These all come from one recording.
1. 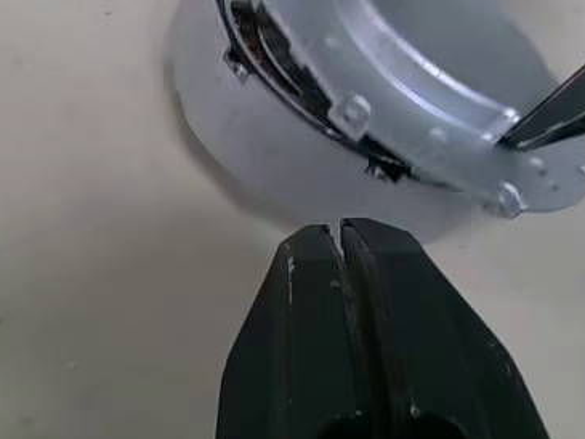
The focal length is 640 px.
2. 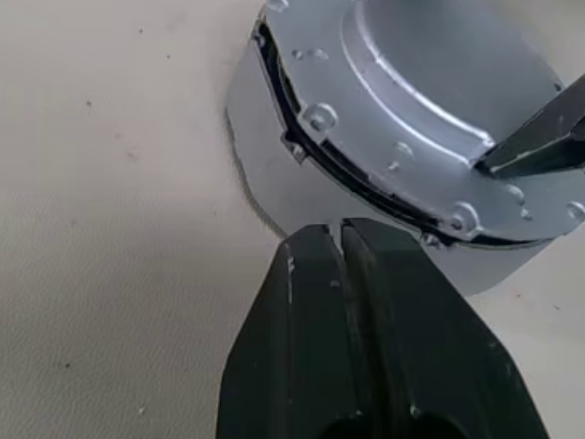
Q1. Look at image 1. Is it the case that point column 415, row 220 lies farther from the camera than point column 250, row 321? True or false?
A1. true

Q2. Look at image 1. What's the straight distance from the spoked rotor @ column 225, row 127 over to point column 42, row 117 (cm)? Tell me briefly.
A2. Around 4.2 centimetres, point to point.

